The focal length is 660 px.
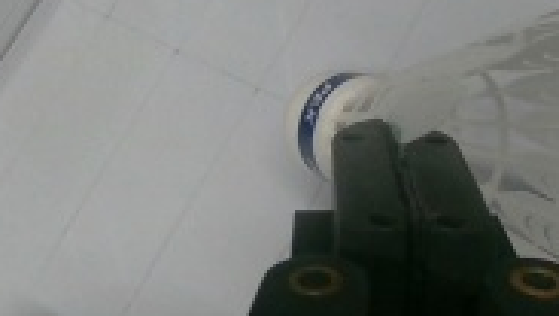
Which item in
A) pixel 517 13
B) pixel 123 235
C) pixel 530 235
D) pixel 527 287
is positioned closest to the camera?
pixel 527 287

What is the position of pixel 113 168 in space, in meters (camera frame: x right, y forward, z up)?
(-0.046, 0.190, -0.003)

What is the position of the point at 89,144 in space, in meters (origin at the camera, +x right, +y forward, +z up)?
(-0.054, 0.196, 0.004)

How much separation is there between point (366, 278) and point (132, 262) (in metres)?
0.12

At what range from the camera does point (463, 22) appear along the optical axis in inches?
6.47

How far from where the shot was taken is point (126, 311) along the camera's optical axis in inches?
6.88

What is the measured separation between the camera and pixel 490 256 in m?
0.08

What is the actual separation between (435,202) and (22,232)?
0.14 meters

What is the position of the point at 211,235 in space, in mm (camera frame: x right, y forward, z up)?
(-17, 172, -20)

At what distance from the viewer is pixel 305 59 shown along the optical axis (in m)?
0.18

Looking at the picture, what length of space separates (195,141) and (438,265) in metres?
0.11

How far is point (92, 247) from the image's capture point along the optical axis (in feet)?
0.61

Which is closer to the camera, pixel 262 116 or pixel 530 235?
pixel 530 235

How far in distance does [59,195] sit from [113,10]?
0.06 m

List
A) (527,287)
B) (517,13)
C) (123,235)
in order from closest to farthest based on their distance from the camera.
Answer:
(527,287)
(517,13)
(123,235)

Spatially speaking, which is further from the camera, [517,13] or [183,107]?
[183,107]

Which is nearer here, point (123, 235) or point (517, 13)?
point (517, 13)

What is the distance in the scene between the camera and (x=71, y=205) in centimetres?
19.2

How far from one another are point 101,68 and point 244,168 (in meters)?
0.06

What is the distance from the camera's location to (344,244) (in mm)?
82

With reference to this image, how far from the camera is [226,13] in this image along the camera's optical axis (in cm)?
19.2

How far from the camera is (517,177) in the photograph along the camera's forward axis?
0.449 ft
